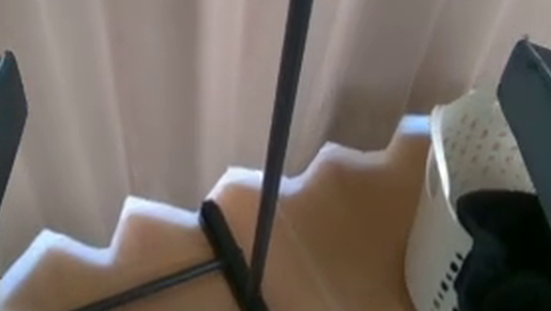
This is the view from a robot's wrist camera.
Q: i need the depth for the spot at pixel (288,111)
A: The spot at pixel (288,111) sits about 74.1 cm away.
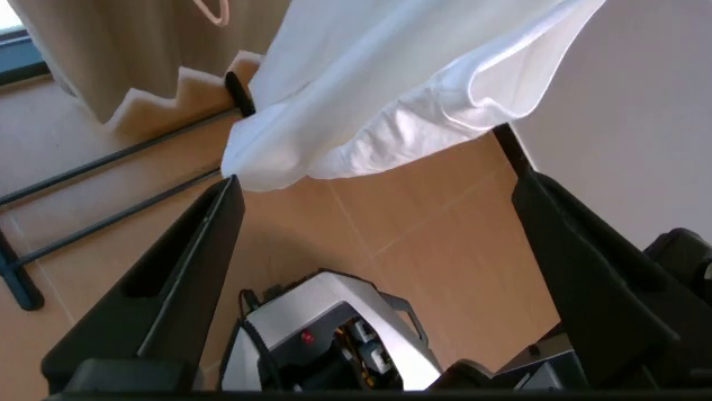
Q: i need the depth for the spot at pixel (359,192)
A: The spot at pixel (359,192) sits about 141.5 cm away.
